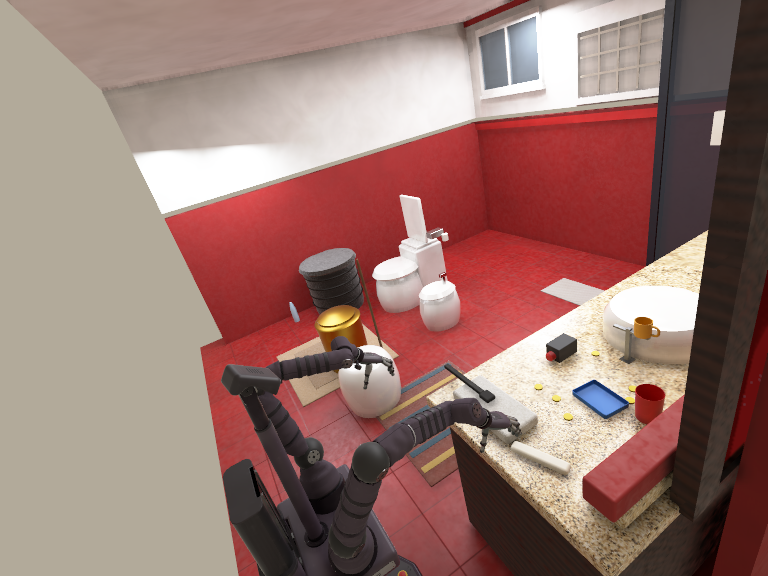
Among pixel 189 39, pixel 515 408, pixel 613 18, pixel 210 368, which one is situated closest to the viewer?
pixel 515 408

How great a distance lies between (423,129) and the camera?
203.66 inches

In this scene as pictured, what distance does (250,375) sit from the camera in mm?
1060

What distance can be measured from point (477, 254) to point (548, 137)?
1691 mm

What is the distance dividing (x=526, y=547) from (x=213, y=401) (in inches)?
122.91

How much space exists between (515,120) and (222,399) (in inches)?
183.92

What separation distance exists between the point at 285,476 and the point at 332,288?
337.3 centimetres

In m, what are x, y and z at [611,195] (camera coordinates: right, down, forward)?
(2.463, -1.001, 4.200)

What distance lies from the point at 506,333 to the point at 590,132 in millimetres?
2368

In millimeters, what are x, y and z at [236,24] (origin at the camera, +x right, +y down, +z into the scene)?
(-966, -1725, 2540)

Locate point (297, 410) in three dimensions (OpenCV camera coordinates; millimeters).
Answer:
(-757, 1072, 3394)

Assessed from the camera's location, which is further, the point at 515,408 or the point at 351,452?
the point at 351,452

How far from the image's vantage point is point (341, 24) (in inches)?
132.09

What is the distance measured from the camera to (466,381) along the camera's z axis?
72.89 inches

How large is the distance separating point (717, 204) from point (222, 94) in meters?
4.353

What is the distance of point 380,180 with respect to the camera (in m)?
5.097

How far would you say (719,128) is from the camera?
3032mm

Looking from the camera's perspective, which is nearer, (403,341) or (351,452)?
(351,452)

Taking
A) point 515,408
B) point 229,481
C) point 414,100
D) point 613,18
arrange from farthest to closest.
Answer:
point 414,100 > point 613,18 > point 515,408 > point 229,481

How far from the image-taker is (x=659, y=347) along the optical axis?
1.739 meters

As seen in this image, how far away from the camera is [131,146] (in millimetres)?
3766

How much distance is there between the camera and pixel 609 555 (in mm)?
1158

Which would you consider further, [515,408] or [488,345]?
[488,345]
